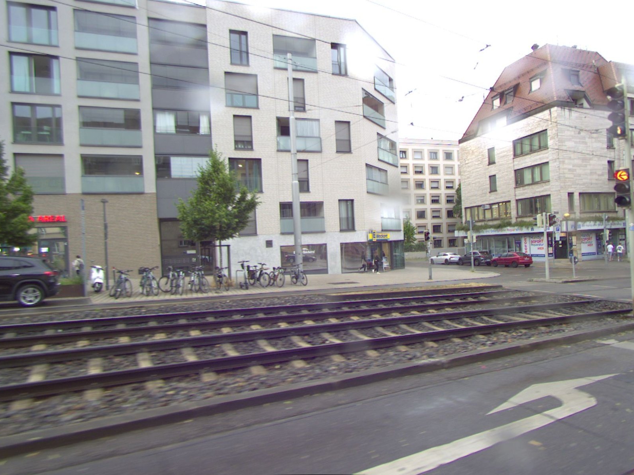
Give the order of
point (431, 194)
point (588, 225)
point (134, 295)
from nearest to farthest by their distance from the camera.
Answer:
1. point (134, 295)
2. point (588, 225)
3. point (431, 194)

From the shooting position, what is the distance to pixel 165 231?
107 ft

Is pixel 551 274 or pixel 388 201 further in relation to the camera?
pixel 388 201

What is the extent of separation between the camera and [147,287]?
50.6 feet

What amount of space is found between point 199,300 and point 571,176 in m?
40.2

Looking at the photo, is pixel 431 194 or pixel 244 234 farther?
pixel 431 194

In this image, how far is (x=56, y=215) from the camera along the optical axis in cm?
2348

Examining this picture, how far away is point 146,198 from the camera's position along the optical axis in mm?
25097

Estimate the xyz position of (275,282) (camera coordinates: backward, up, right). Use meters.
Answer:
(-18.85, -2.11, -1.97)

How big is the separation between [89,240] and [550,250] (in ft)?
134

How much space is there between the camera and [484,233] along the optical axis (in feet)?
154

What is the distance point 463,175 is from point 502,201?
23.5ft

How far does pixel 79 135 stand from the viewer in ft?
78.6

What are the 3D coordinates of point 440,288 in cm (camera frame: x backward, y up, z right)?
(-1449, -183, 459)

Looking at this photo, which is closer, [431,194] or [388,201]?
[388,201]

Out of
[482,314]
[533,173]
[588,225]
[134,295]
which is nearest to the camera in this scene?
[482,314]

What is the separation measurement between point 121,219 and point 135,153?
4.12 metres

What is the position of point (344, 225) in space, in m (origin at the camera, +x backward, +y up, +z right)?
(-29.69, 0.85, 2.13)

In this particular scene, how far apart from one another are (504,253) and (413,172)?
130 feet

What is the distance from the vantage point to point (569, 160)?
3828 centimetres

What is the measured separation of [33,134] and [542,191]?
42.9m

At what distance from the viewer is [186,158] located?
26196 millimetres

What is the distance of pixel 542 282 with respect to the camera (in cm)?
1670
